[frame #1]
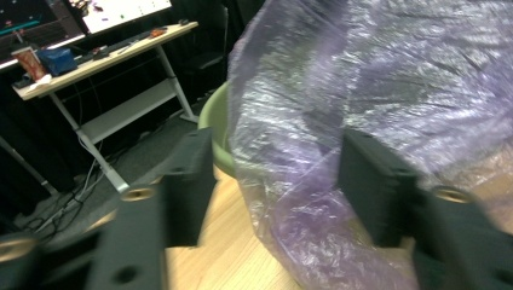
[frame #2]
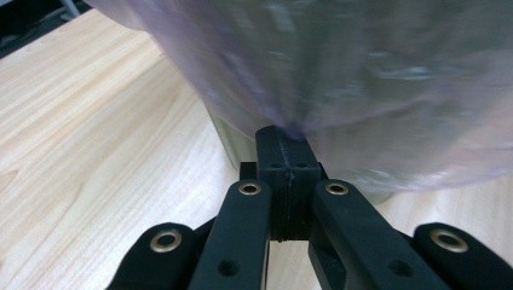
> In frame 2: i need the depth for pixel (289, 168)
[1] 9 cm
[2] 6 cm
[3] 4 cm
[1]
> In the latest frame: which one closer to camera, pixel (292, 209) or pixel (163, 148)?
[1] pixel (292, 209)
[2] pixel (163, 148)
[1]
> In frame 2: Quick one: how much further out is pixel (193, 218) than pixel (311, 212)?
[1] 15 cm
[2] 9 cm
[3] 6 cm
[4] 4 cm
[2]
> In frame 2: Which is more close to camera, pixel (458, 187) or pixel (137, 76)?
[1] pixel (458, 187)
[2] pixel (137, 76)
[1]
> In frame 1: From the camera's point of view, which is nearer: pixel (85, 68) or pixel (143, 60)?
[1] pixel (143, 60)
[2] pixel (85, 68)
[2]
